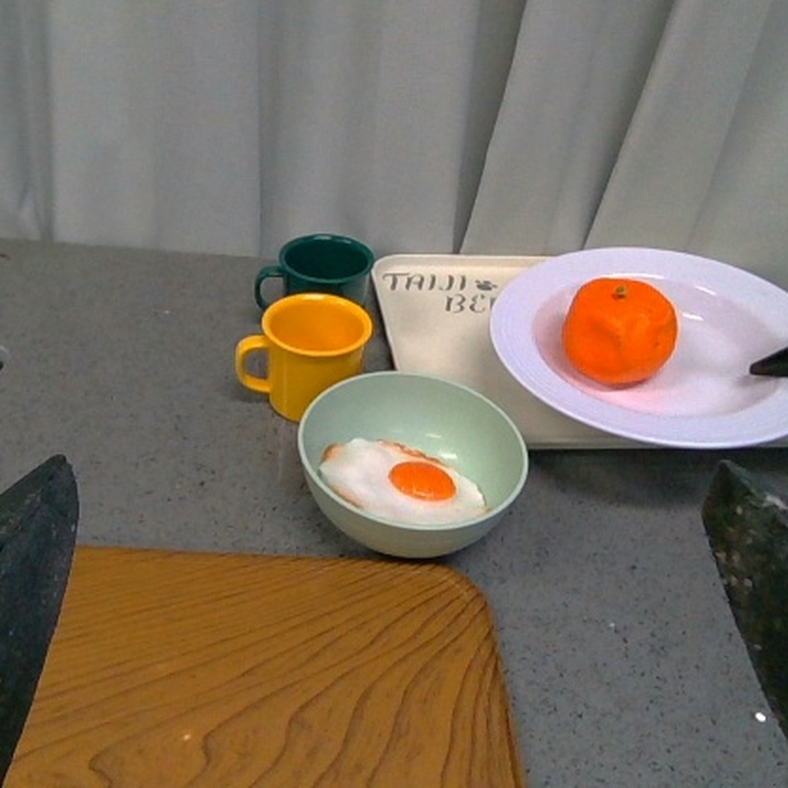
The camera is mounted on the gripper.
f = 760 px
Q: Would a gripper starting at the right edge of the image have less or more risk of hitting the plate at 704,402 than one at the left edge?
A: More.
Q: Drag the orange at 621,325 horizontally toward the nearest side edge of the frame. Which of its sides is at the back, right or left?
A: Left.
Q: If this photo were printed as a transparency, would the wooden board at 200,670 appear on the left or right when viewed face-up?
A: Left.
